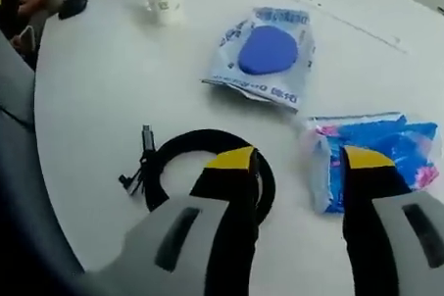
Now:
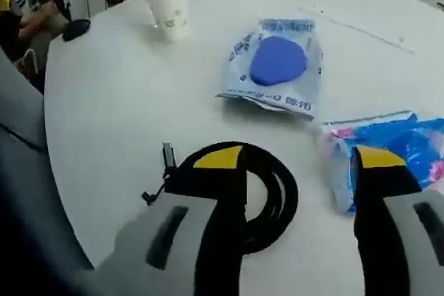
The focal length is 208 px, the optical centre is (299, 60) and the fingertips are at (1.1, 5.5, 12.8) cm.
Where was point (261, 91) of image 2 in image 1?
[247, 80]
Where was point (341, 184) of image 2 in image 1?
[320, 184]
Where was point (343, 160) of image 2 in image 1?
[324, 158]
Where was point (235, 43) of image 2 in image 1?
[227, 30]
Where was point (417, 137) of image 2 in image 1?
[404, 141]
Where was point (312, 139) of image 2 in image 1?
[295, 134]
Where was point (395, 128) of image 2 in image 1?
[382, 130]
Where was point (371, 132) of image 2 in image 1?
[357, 131]
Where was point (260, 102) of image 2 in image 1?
[246, 92]
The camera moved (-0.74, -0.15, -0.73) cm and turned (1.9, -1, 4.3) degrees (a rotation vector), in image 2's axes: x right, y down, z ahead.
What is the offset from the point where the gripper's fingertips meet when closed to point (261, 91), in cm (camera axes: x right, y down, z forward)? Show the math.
Same point in image 1: (247, 80)
Lens distortion: small
Corrected for the turn = (247, 80) rotated by (-1.9, 1, -4.3) degrees = (253, 91)
Disparity in x = 253 - 261 = -8 px, too small to triangulate
Depth ≈ 23.3 cm
Right of the camera = (x - centre x) × depth / focal length = (261 - 299) × 23.3 / 208 = -4.3 cm
Down from the camera = (y - centre y) × depth / focal length = (91 - 60) × 23.3 / 208 = 3.5 cm
Offset = (right, down, depth) - fingertips = (-4.3, 3.5, 23.3) - (1.1, 5.5, 12.8) = (-5.4, -2.0, 10.5) cm
If I closed now, would that point be between the fingertips? no
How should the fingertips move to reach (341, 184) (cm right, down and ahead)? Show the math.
Same point in image 1: (320, 184)
Lens distortion: too large to triangulate
Depth ≈ 14.7 cm
Right of the camera ≈ 3.5 cm
Down from the camera ≈ 10.3 cm
Offset = (right, down, depth) - fingertips = (3.5, 10.3, 14.7) - (1.1, 5.5, 12.8) = (2.4, 4.8, 1.9) cm
If I closed now, would that point be between the fingertips? no
